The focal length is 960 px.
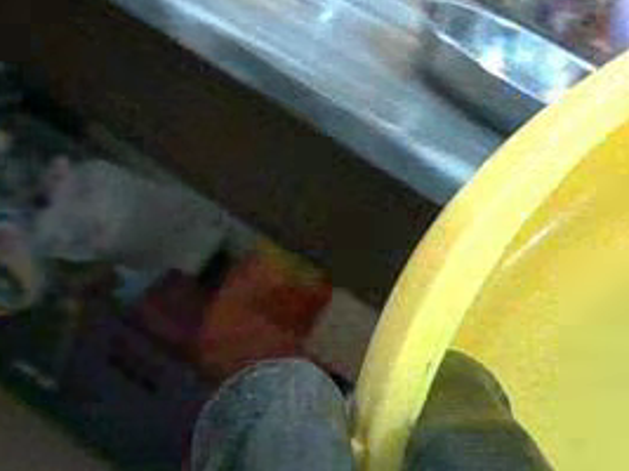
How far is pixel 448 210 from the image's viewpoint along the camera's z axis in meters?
0.086

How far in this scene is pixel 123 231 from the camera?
3.904 feet

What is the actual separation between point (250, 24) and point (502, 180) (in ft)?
1.320

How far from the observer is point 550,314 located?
12.4 cm

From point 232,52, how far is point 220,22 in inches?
0.59

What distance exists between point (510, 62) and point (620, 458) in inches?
19.62

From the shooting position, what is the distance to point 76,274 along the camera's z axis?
116.5 centimetres

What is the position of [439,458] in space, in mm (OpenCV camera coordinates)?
(9, 17, 72)

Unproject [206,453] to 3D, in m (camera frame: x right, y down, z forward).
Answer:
(-0.009, 0.017, 0.074)

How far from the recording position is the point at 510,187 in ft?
0.268

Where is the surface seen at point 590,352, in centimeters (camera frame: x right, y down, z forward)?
(3.7, 1.6, 12.8)

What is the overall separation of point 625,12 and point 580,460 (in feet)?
2.384

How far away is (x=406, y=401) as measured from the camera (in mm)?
79

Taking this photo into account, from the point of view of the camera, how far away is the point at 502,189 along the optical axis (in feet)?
0.269

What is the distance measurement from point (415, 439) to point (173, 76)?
43.9 cm

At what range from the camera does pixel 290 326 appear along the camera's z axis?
42.82 inches

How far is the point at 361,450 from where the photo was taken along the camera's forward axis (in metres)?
0.078

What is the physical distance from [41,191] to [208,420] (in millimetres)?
1099
